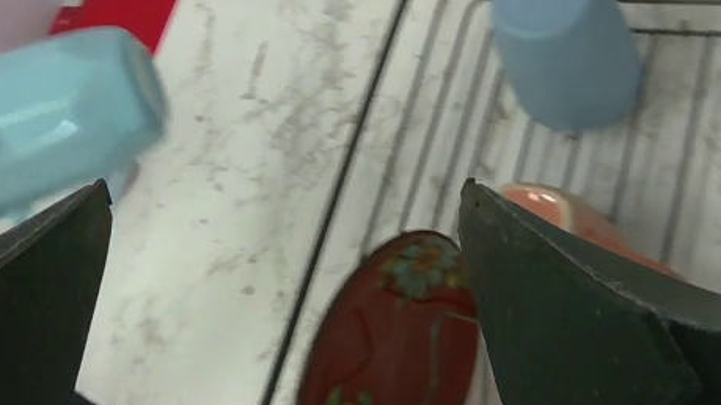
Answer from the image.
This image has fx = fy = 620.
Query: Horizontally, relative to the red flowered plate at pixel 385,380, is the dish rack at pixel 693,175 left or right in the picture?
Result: Right
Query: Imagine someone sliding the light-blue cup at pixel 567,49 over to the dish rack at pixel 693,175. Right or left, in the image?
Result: Right
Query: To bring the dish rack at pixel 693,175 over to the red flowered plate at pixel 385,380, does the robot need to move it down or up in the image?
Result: Down
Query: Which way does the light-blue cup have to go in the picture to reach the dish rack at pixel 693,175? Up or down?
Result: Down
